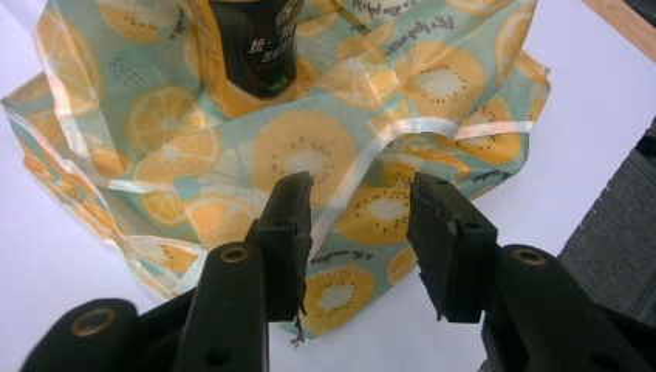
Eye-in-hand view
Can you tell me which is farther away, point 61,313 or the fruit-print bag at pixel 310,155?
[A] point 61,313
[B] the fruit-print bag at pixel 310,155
A
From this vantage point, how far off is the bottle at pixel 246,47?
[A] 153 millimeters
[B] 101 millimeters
A
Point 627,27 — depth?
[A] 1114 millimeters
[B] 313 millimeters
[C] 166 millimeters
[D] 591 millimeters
B
